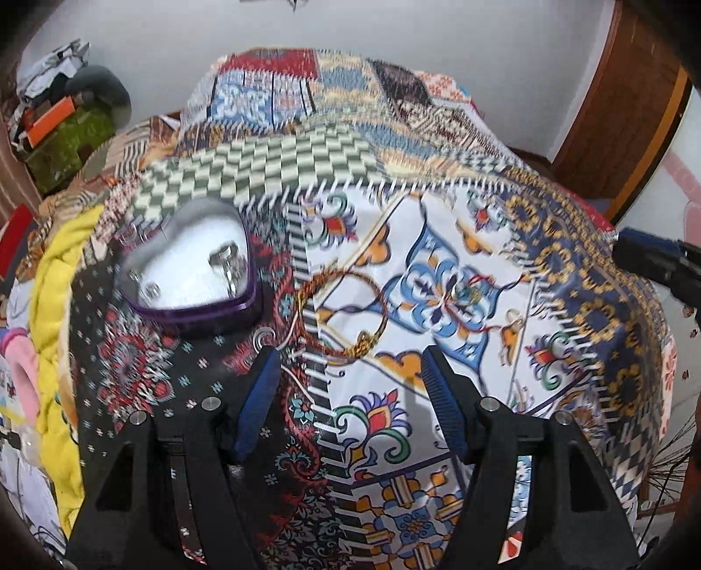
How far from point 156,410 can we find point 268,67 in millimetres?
667

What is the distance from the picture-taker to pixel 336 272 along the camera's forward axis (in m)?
0.185

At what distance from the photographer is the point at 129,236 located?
16.7 centimetres

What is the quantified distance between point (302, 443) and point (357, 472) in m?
0.033

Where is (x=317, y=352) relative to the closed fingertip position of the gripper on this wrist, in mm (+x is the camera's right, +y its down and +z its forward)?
(-20, 5, 21)

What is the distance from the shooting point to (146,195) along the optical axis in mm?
190

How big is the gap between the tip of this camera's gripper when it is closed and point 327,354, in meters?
0.026

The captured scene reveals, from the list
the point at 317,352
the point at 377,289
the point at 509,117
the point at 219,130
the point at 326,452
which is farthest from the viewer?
the point at 509,117

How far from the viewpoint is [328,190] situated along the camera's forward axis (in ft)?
0.667

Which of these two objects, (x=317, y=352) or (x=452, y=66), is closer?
(x=317, y=352)

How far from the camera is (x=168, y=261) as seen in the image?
154 millimetres

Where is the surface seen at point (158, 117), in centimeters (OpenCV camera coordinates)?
(-63.6, -54.3, 58.8)

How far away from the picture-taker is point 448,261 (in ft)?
0.661

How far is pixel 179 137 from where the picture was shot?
0.387 m

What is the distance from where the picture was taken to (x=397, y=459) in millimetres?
121

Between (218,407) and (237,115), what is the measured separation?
484 millimetres

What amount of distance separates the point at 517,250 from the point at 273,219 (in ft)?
0.725

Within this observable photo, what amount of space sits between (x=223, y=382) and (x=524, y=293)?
23.6 centimetres

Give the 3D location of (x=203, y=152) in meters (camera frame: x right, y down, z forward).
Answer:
(-0.160, -0.140, 0.234)

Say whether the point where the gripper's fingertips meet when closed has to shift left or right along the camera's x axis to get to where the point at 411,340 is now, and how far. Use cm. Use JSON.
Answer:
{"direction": "right", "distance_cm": 3.8}

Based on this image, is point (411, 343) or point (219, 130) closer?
point (411, 343)

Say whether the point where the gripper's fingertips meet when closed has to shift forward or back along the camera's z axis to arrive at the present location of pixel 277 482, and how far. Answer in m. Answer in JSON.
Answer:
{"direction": "back", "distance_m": 0.027}

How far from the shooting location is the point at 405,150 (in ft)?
0.903

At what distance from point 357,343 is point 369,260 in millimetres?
64

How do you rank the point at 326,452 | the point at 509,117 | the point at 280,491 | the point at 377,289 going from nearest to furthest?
the point at 280,491
the point at 326,452
the point at 377,289
the point at 509,117

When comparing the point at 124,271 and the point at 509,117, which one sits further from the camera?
the point at 509,117

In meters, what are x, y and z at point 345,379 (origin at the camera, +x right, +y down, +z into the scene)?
(-0.004, 0.054, 0.145)
